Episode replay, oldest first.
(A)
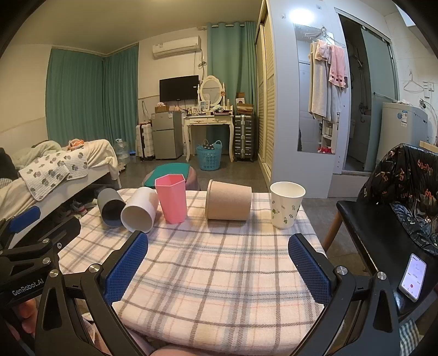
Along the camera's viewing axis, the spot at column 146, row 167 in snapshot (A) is 2486 millimeters out.
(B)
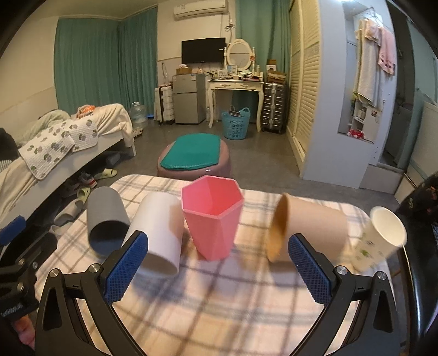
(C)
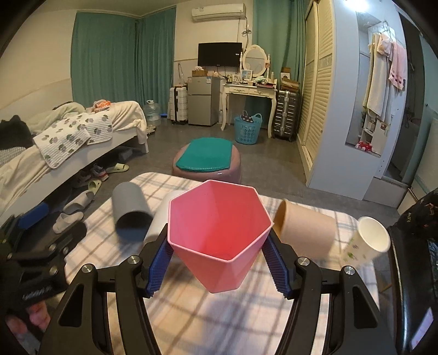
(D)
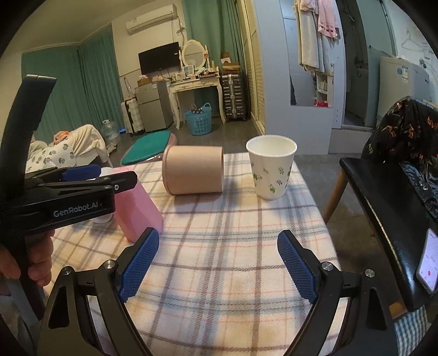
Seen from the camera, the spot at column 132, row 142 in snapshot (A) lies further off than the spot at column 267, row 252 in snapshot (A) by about 2859 millimeters.
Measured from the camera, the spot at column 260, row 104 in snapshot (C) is 2272 millimeters away.
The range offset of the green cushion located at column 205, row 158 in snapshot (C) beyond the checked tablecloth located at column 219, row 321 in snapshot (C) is 453 millimeters.
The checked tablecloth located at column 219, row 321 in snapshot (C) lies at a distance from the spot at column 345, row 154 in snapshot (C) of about 1360 millimeters.
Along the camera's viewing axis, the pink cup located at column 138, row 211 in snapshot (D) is 195 millimeters out.
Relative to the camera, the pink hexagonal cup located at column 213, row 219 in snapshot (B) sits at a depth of 148 millimeters.
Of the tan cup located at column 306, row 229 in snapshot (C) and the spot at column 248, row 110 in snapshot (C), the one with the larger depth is the spot at column 248, row 110 in snapshot (C).
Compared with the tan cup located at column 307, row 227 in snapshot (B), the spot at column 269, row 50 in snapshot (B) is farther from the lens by 1684 millimeters.
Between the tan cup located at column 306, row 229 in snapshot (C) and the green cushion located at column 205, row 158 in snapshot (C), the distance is 471 millimeters.
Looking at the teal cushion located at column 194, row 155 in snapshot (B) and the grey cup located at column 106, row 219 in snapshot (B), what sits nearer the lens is the grey cup.
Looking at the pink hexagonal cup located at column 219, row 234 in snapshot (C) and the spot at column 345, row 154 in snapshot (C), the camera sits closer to the pink hexagonal cup located at column 219, row 234 in snapshot (C).
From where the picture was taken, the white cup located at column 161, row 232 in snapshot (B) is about 170 millimeters away.
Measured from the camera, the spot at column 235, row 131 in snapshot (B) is 1886 millimeters away.
